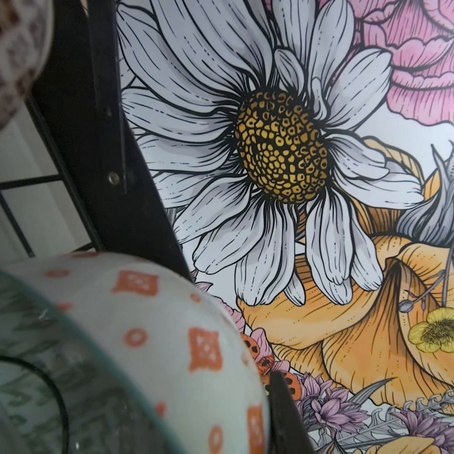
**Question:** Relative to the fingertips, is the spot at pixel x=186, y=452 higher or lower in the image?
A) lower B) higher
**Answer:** A

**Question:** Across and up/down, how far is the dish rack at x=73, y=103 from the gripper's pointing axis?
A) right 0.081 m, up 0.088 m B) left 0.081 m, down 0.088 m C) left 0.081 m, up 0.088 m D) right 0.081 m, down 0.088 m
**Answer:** C

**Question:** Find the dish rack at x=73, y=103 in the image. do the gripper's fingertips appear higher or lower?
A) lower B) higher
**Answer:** A

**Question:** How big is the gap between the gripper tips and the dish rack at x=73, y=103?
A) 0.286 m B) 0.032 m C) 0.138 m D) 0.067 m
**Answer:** C

